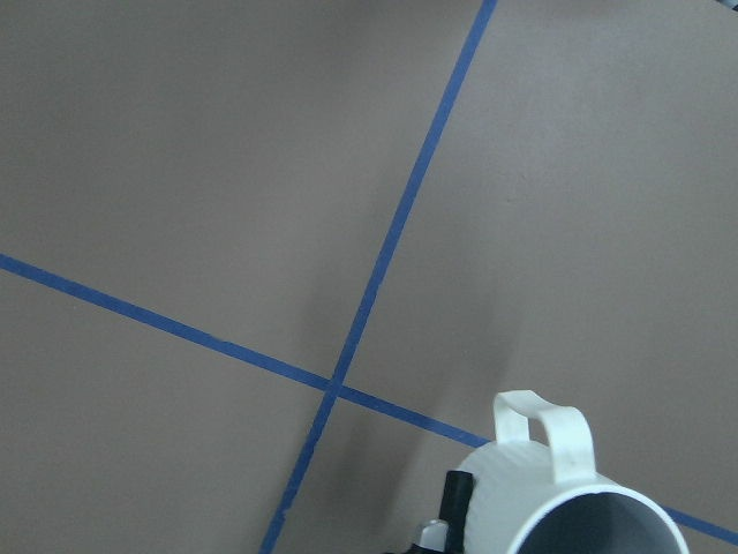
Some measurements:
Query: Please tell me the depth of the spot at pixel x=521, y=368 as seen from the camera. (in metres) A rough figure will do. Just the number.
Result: 0.42
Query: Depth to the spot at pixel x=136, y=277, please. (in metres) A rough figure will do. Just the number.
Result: 0.39
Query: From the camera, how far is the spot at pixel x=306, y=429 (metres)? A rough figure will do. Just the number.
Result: 0.41
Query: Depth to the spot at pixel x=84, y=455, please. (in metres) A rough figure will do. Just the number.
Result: 0.39
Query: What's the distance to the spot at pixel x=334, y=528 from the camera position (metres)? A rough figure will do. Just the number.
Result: 0.42
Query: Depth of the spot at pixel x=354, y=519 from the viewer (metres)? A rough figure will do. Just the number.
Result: 0.42
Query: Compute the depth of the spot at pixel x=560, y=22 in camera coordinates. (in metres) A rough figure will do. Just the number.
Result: 0.41
